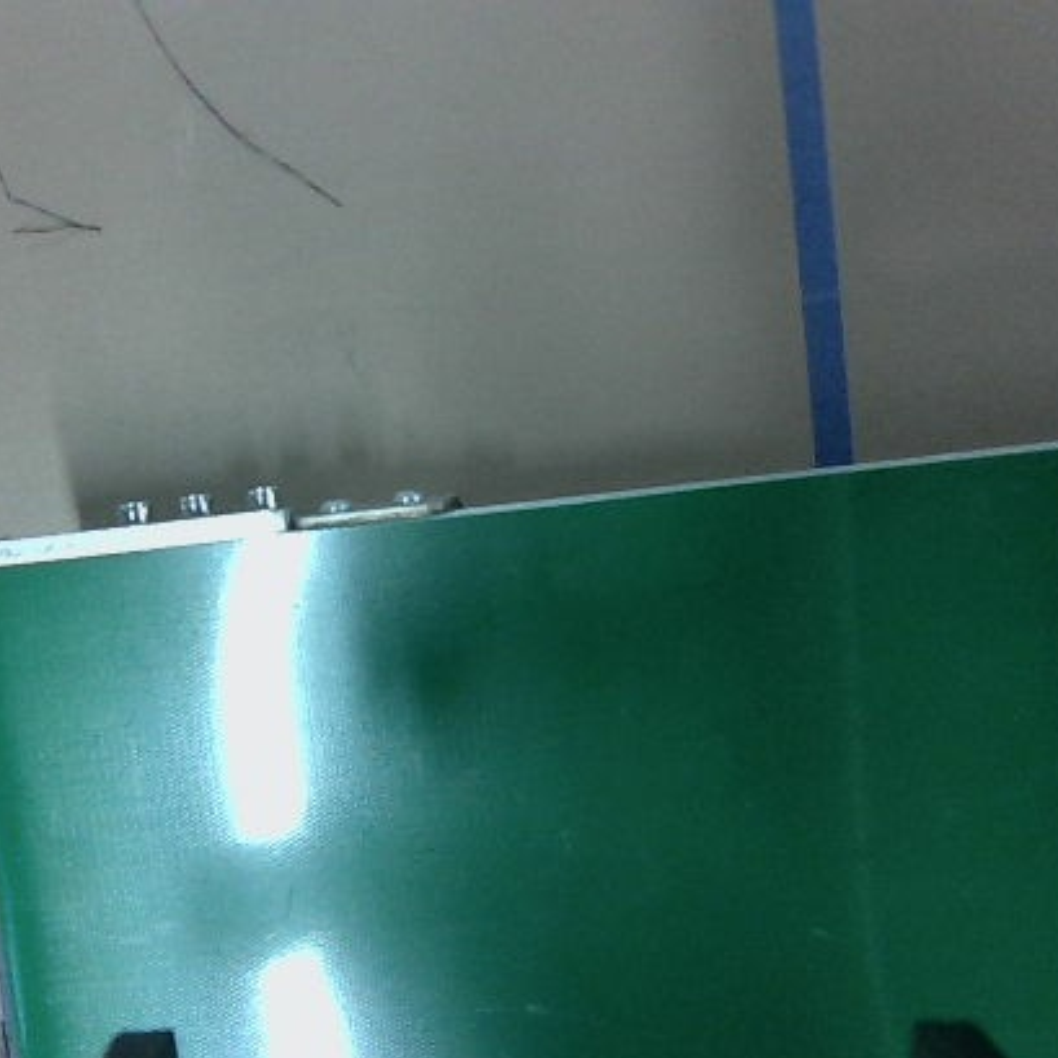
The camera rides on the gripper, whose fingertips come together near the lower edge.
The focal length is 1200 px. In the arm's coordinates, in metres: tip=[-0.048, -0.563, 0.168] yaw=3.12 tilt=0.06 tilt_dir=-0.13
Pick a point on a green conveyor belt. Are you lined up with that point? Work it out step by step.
Green conveyor belt: at (557, 839)
Going straight down, the gripper lands at: (528, 843)
Error right in the picture ≈ 0.006 m
Error up in the picture ≈ 0.001 m
Picture right, in the arm's axes = (cos(yaw), sin(yaw)) = (cos(3.12), sin(3.12)) = (-1.000, 0.022)
Picture up, in the arm's axes = (-sin(yaw), cos(yaw)) = (-0.022, -1.000)
Move = error right * picture right + error up * picture up = 0.006 * (-1.000, 0.022) + 0.001 * (-0.022, -1.000) = (-0.006, -0.001) m
Target = tip + move = (-0.048, -0.563) + (-0.006, -0.001) = (-0.054, -0.564) m
Distance to move = sqrt((-0.006)^2 + (-0.001)^2) = 0.006 m
Lined up (within 0.02 m)? 0.006 < 0.02, so yes
